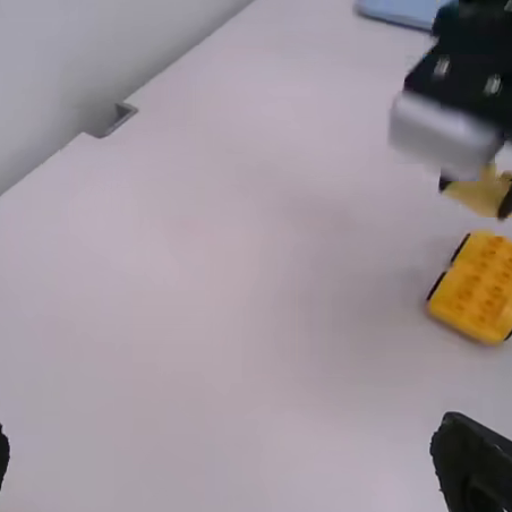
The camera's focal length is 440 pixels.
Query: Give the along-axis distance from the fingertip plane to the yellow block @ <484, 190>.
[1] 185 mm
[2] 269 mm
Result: 1
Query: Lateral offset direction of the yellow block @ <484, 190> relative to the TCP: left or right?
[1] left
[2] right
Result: 2
